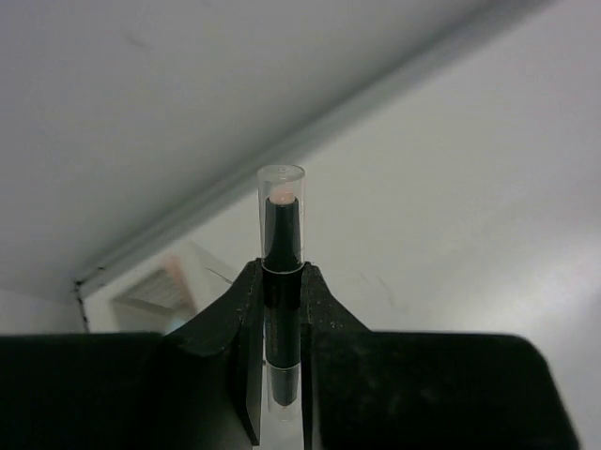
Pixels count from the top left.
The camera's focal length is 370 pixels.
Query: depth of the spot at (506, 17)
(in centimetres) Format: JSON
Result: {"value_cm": 48}
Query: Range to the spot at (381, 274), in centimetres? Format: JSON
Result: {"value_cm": 41}
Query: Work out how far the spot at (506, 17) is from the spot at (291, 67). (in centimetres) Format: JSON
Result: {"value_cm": 29}
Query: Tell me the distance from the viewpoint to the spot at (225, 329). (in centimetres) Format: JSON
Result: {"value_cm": 8}
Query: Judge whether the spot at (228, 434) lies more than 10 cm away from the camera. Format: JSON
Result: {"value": false}
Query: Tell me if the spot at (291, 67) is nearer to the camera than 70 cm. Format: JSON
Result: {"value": true}
